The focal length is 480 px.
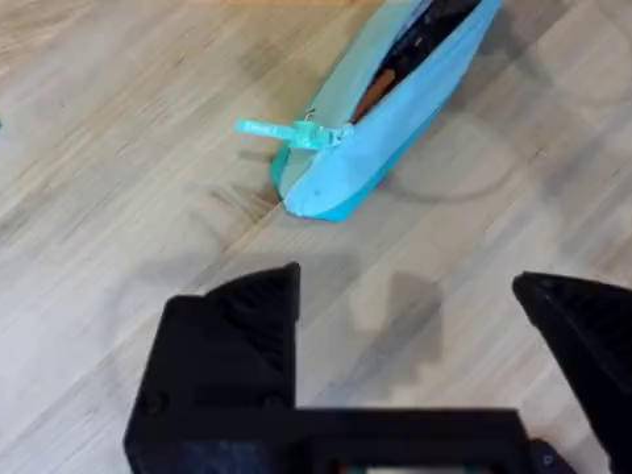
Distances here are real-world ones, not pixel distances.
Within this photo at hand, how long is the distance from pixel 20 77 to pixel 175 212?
16.9 centimetres

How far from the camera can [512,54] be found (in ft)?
1.480

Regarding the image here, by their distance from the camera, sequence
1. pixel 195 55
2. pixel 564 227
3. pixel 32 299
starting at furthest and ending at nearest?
1. pixel 564 227
2. pixel 195 55
3. pixel 32 299

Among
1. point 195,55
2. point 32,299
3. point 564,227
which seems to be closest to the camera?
point 32,299

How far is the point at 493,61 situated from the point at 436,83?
0.131m

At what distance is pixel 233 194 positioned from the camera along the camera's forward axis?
0.397 m

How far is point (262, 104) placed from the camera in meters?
0.411

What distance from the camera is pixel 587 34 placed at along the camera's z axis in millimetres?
465

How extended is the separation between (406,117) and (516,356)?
22.4 centimetres

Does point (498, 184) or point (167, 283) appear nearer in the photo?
point (167, 283)

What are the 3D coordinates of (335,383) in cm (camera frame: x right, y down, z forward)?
(1.5, 11.9, 38.8)

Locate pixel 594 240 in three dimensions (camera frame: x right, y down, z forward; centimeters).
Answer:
(24.9, 0.3, 43.8)

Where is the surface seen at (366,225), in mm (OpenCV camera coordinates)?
(43, -9, 410)

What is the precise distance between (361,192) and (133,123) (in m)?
0.197

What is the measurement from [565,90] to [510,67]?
56 millimetres

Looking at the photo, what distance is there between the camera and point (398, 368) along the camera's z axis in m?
0.397

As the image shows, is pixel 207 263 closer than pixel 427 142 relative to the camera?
Yes

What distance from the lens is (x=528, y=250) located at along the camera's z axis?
0.428 m

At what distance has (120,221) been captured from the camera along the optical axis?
38.2 centimetres

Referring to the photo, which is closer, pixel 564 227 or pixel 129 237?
pixel 129 237

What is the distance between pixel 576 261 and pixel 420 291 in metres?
0.146

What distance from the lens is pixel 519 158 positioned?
43.8 centimetres

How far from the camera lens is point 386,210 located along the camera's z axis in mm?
414
